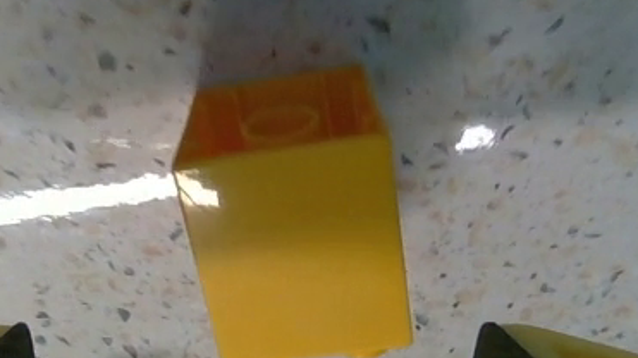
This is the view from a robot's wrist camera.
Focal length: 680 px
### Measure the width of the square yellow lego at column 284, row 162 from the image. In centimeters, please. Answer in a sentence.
To grasp the square yellow lego at column 284, row 162, the gripper must open about 3.1 cm.

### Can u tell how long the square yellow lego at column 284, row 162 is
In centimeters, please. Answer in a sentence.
In real life, the square yellow lego at column 284, row 162 is about 4.8 cm long.

